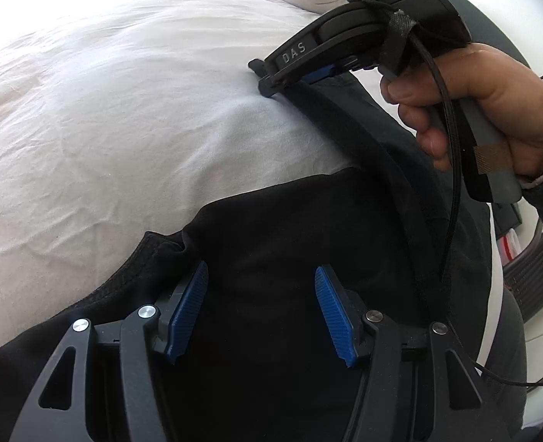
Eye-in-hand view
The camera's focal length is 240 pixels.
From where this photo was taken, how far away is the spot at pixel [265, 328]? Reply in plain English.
By my estimate, the spot at pixel [265, 328] is 115 mm from the camera.
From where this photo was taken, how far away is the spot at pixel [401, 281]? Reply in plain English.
By my estimate, the spot at pixel [401, 281] is 142 mm from the camera.
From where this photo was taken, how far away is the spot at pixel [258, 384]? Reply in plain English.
By my estimate, the spot at pixel [258, 384] is 103 mm from the camera.
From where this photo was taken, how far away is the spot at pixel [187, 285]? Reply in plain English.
By my estimate, the spot at pixel [187, 285] is 91 mm from the camera.
